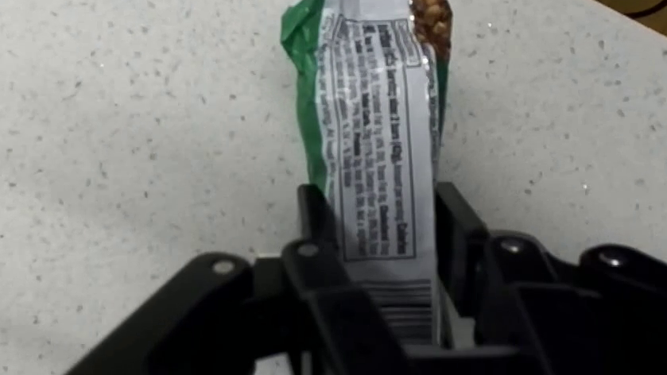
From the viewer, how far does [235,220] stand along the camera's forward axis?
0.241 meters

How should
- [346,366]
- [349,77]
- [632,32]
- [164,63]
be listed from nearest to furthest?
[346,366] < [349,77] < [164,63] < [632,32]

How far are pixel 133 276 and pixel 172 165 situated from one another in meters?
0.051

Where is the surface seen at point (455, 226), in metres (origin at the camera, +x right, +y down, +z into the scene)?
(0.030, 0.010, 0.150)

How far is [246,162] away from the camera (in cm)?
23.5

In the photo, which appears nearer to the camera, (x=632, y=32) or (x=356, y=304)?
(x=356, y=304)

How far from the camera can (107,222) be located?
0.234 metres

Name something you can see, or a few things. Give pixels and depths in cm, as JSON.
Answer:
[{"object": "bar", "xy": [378, 125], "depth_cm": 15.7}]

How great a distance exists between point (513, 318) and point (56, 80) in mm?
190

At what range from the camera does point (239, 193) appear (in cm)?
23.8

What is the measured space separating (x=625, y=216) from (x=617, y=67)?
0.206 feet

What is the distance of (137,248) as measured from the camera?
9.39 inches

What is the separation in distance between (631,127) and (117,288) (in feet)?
0.733

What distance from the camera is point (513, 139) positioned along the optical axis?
24.6 cm

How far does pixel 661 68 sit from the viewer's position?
0.809ft

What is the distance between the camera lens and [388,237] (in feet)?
0.521

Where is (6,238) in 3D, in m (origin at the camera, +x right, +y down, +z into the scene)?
(-0.136, 0.022, 0.231)

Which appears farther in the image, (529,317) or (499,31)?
(499,31)
